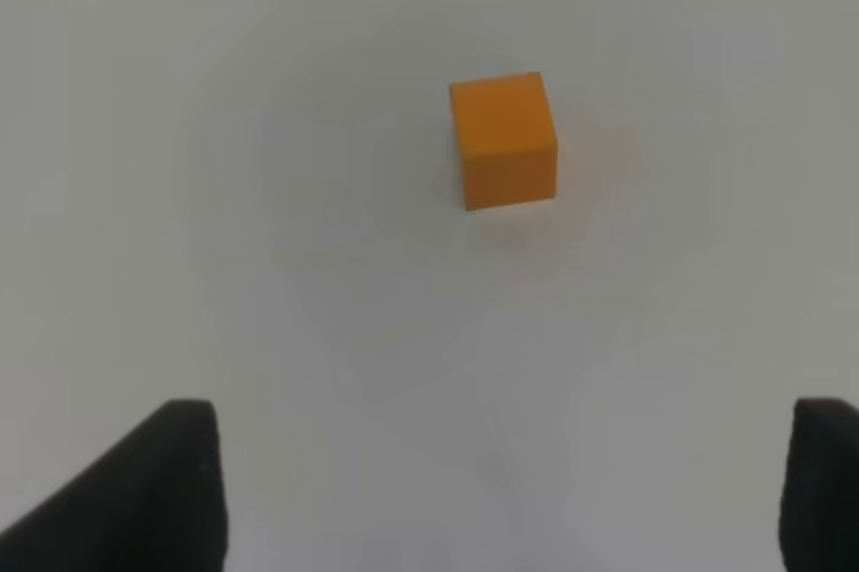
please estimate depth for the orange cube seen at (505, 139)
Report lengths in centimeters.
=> About 37.3 cm.
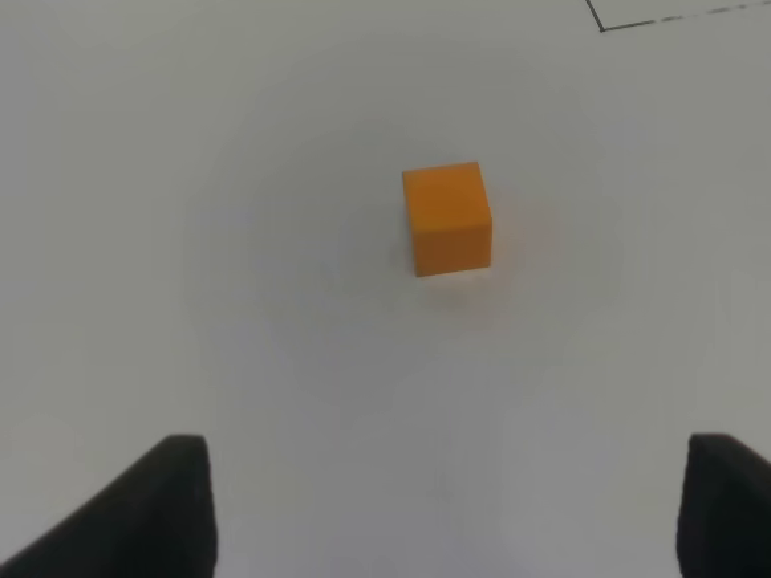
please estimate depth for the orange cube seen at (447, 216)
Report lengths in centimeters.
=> About 37.4 cm.
